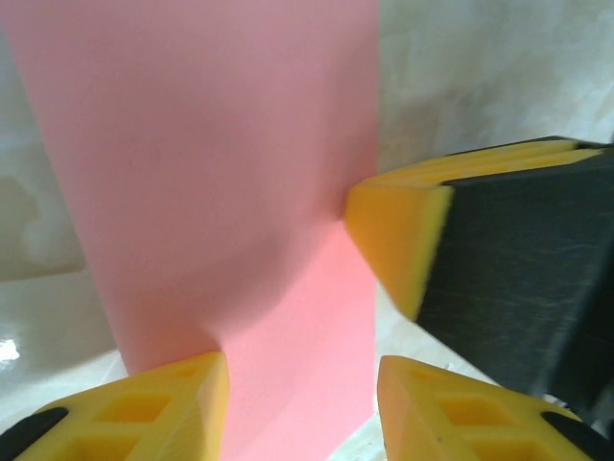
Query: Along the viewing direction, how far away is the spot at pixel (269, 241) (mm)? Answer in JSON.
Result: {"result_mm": 111}
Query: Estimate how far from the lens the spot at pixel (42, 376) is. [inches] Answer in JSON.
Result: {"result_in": 3.6}
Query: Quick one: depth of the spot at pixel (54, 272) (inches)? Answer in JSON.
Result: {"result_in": 3.3}
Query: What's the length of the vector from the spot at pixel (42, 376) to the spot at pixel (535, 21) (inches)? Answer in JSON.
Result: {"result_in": 7.8}
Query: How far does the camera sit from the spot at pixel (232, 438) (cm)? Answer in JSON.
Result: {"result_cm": 13.2}
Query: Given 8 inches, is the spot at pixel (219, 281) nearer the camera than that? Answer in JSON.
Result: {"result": true}
